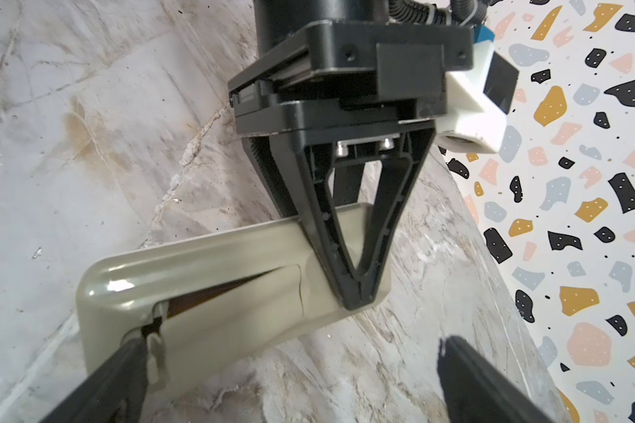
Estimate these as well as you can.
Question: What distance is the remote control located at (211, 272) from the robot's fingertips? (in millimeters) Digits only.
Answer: 40

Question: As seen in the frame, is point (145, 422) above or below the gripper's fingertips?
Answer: below

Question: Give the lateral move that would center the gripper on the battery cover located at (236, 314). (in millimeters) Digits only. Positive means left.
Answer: 20

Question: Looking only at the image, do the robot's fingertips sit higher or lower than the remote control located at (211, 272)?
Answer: lower

